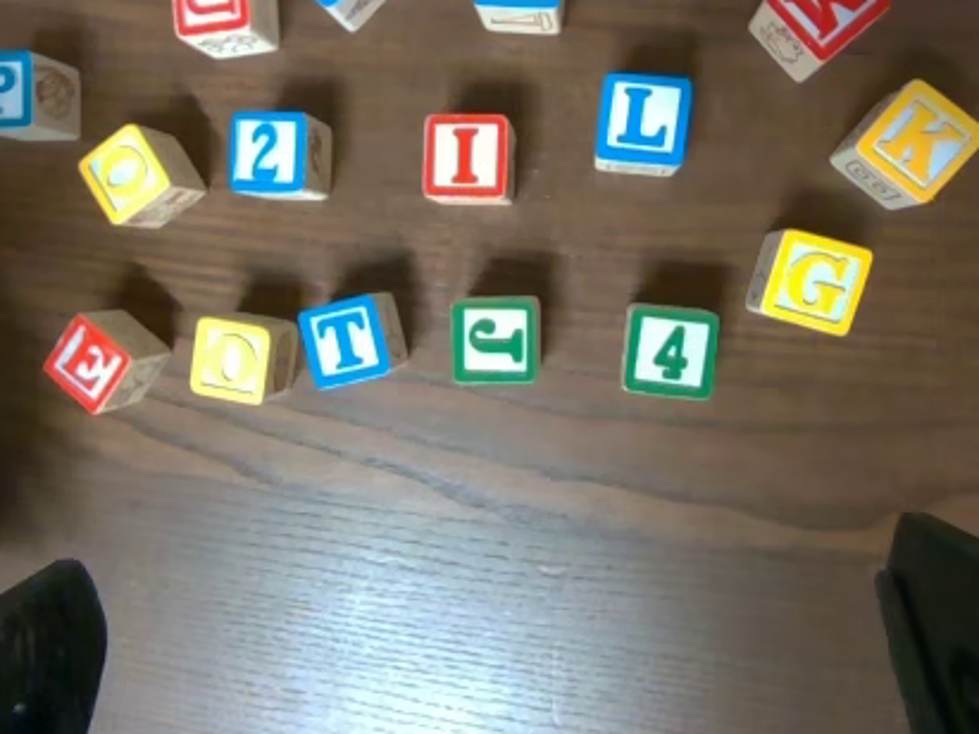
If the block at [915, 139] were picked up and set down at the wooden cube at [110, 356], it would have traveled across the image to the left.
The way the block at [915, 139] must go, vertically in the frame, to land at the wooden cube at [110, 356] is down.
